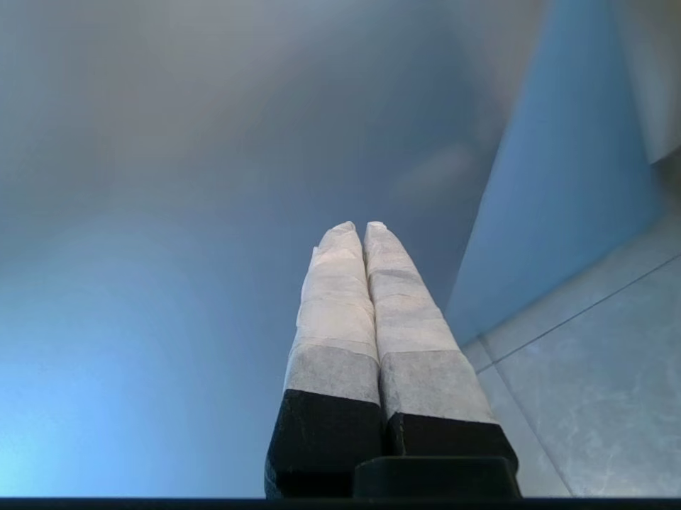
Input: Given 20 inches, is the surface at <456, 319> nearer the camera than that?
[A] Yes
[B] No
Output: B
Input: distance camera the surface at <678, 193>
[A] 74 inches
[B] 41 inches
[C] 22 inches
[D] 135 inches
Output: B
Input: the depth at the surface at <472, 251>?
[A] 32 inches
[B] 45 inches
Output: A
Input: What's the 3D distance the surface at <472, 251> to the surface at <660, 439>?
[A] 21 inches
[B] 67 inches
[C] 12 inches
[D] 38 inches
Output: A
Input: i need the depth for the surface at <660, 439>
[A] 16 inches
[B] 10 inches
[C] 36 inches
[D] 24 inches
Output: C
